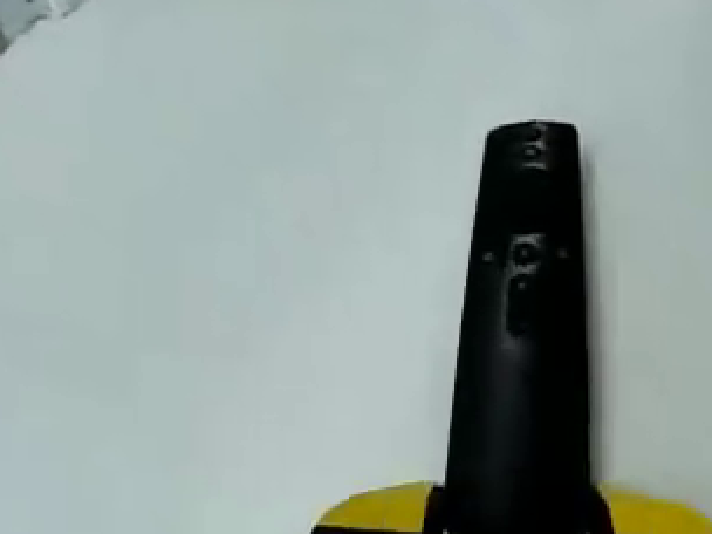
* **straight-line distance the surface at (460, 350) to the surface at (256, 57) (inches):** 9.9
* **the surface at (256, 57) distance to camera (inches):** 12.0
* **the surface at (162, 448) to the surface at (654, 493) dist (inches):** 6.2
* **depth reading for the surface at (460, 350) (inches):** 5.4
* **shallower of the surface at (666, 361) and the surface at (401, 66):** surface at (666, 361)
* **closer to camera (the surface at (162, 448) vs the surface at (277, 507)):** surface at (277, 507)
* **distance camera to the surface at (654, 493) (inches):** 4.2
